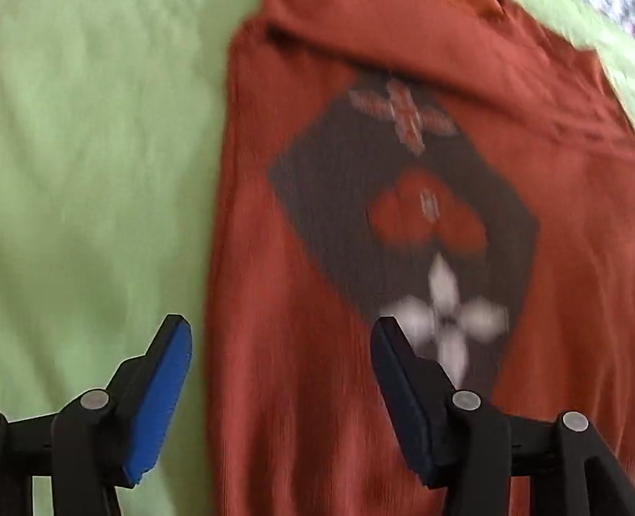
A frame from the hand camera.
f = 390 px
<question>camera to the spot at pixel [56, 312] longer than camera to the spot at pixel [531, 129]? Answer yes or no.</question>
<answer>no</answer>
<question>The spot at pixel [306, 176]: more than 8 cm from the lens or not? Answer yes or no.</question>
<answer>yes</answer>
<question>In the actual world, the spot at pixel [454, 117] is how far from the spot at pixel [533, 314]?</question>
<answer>approximately 14.7 cm</answer>
